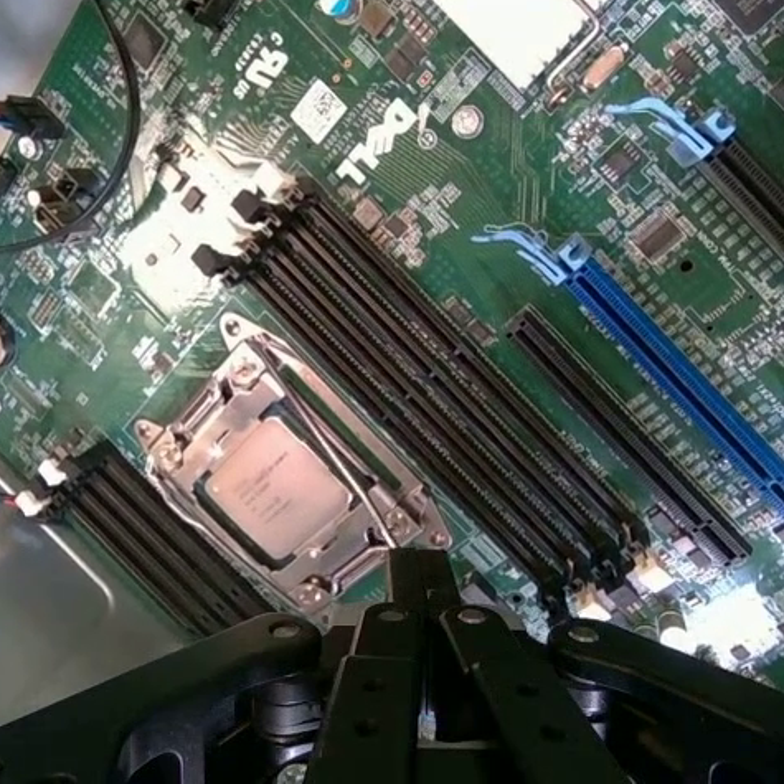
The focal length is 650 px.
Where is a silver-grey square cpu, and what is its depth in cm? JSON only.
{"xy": [273, 484], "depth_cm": 21.7}
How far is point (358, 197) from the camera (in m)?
0.186
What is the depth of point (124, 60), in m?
0.180
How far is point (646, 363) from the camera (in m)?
0.167
